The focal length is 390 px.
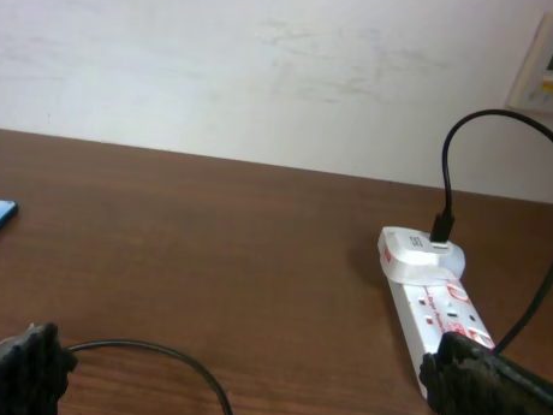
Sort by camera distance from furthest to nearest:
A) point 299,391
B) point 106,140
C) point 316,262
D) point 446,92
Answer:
1. point 106,140
2. point 446,92
3. point 316,262
4. point 299,391

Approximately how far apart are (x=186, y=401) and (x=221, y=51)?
46.2 cm

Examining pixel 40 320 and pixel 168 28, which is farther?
pixel 168 28

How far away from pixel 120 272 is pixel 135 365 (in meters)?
0.11

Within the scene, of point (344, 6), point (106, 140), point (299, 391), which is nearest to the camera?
point (299, 391)

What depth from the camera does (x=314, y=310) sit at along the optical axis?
355 millimetres

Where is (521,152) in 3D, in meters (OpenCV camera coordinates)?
(0.373, -0.085, 0.617)

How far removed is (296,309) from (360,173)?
345 mm

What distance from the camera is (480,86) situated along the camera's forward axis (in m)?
0.57

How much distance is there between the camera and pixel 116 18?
0.54m

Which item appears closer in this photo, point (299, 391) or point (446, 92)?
point (299, 391)

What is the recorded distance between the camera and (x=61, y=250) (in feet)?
1.23

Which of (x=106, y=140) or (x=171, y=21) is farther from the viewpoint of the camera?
(x=106, y=140)

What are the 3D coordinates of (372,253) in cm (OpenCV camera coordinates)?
(10.7, 5.2, 45.0)

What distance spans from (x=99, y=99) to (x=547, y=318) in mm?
638

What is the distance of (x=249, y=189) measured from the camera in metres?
0.55

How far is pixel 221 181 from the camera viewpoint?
56.0cm

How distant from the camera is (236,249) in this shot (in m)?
0.42

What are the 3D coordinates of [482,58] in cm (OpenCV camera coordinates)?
(28.3, -20.5, 55.0)

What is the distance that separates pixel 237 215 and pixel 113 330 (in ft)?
0.70

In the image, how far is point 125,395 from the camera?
25.7 cm

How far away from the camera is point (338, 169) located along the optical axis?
638mm

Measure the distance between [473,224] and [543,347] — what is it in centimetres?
21.8
